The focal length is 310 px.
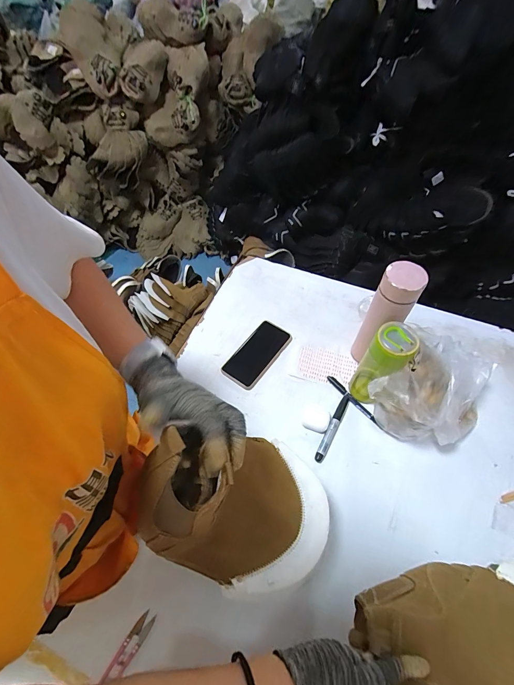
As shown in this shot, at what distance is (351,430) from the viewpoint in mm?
590

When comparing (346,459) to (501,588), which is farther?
(346,459)

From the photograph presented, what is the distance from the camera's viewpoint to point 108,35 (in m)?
1.630

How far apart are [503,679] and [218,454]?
1.328 feet

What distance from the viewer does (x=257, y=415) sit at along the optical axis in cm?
60.9

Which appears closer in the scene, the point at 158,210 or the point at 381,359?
the point at 381,359

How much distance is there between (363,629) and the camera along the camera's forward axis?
38.8 cm

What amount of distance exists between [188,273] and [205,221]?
0.511 metres

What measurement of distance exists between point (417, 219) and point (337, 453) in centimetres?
118.6

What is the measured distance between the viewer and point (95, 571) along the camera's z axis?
37.0 centimetres

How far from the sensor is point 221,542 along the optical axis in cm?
36.9

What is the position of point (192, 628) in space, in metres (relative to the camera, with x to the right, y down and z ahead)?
(-0.094, 0.422, 0.437)

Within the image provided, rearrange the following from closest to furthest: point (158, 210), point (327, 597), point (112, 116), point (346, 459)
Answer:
point (327, 597) → point (346, 459) → point (112, 116) → point (158, 210)

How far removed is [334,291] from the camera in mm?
780

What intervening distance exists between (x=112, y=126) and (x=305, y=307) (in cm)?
172.3

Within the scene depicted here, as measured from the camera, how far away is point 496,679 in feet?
1.064

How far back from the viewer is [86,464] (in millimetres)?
275

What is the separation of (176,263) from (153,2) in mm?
1251

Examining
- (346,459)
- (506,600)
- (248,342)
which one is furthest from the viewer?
(248,342)

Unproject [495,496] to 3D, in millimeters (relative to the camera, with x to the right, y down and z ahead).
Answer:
(406, 264, 518)

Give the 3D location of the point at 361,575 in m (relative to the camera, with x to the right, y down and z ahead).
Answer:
(0.159, 0.357, 0.458)

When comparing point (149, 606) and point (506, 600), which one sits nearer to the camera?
point (506, 600)

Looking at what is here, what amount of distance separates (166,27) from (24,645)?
229.8 cm
